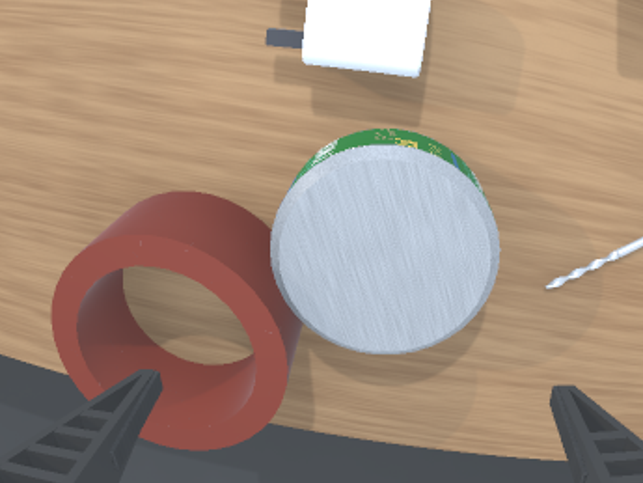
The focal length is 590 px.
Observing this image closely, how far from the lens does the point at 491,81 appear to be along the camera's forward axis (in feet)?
0.697

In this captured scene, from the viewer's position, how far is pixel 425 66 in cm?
21.4

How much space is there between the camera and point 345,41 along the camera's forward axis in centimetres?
19.2

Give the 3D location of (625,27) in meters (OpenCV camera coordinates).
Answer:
(0.116, -0.085, 0.196)

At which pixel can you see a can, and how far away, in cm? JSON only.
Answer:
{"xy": [384, 243], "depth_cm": 20.6}

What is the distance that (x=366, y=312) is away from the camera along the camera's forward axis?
0.218 metres

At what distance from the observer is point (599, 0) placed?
193mm

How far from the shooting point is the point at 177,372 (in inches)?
10.69

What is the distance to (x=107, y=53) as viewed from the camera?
22.6 centimetres

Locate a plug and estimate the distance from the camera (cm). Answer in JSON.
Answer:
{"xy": [360, 15], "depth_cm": 18.8}

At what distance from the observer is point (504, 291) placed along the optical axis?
247mm
